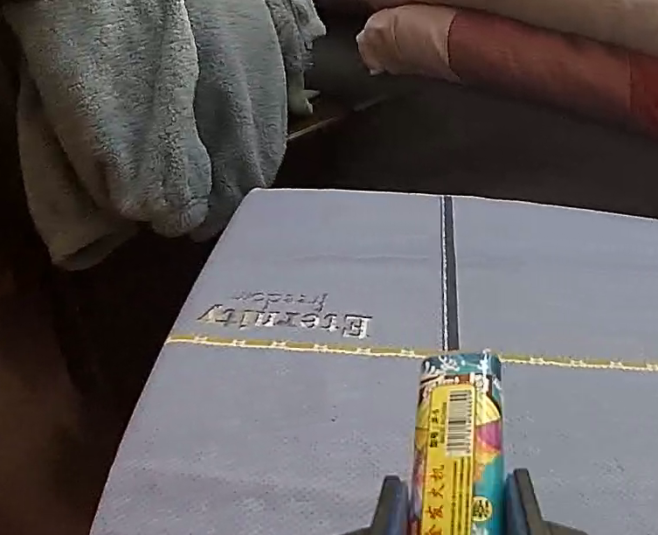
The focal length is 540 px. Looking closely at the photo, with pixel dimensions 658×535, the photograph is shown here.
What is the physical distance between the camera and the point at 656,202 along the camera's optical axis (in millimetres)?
473

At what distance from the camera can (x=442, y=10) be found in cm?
58.4

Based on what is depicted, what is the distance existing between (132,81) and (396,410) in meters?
0.35

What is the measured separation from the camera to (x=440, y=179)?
0.66 m

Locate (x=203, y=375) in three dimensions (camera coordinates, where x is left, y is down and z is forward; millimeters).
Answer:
(61, 48, 247)

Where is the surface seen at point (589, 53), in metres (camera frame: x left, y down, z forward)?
(-0.251, -0.232, 0.480)

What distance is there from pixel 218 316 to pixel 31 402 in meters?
0.87

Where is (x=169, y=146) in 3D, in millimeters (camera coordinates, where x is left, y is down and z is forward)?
(135, -102, 430)

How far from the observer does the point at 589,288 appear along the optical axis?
0.920 ft

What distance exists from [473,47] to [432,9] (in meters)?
0.09

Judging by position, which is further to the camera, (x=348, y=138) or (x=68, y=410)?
(x=68, y=410)

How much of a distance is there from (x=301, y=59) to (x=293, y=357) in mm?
443

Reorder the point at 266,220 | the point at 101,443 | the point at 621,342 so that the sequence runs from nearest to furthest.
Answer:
1. the point at 621,342
2. the point at 266,220
3. the point at 101,443

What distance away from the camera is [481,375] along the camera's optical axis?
0.403 feet

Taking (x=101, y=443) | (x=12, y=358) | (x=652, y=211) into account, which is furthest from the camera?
(x=12, y=358)

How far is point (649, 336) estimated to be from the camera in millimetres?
245

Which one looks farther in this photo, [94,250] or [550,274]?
[94,250]

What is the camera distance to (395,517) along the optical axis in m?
0.09

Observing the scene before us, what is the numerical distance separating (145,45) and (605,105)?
0.44 metres

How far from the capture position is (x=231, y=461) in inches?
8.15

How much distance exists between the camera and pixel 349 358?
24.8 cm

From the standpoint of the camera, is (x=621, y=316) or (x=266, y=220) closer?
(x=621, y=316)

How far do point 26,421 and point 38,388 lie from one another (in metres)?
0.08
